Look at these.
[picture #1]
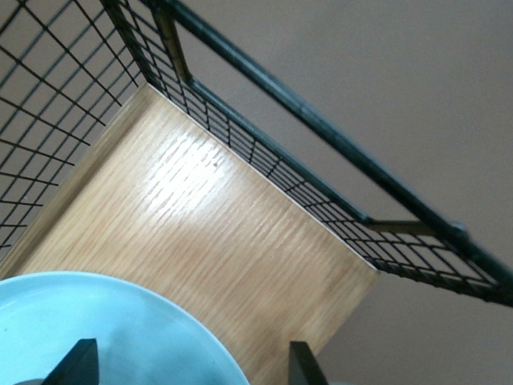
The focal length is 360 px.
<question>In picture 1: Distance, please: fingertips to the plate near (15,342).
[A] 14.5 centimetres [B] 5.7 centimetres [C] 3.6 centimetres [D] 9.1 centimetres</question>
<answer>D</answer>
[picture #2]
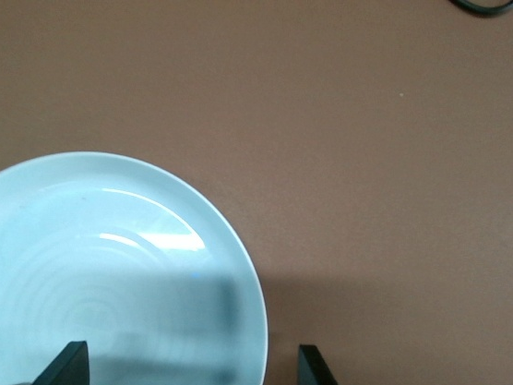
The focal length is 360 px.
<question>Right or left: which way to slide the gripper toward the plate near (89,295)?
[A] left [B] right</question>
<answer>A</answer>
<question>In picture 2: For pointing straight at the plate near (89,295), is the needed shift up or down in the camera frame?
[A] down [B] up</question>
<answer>B</answer>
